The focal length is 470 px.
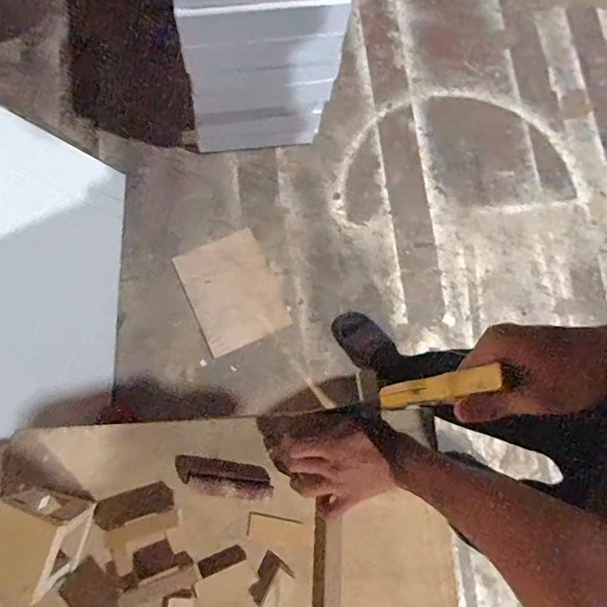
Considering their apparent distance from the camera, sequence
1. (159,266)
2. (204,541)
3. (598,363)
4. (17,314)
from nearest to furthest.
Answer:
1. (598,363)
2. (204,541)
3. (17,314)
4. (159,266)

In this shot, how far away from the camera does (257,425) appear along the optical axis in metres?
0.576

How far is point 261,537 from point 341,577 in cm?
10.4

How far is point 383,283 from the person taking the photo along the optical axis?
4.595 feet

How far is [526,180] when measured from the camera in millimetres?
1481

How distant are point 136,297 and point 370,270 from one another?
683mm

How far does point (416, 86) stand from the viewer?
5.044 feet

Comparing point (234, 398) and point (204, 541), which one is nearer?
point (204, 541)

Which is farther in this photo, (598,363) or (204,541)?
(204,541)

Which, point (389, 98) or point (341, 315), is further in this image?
point (389, 98)

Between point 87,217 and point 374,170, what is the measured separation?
850 millimetres

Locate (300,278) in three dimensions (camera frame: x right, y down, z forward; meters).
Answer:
(-0.010, -0.072, 1.377)

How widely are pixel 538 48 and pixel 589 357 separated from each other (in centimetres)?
158.8

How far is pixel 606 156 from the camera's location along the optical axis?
4.923 feet

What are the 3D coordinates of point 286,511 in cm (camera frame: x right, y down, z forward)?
(-2.0, 24.5, 55.0)

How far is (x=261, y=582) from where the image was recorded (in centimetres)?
52.5

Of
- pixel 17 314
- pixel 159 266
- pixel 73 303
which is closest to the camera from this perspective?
pixel 17 314

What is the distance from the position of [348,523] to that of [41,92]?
5.603ft

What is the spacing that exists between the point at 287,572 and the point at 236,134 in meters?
1.192

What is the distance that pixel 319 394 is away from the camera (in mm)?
1287

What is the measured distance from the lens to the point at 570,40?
5.294 ft

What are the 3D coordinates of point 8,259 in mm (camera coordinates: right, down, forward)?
(-713, -107, 1119)

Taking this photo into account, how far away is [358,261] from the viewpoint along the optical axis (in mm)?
1410
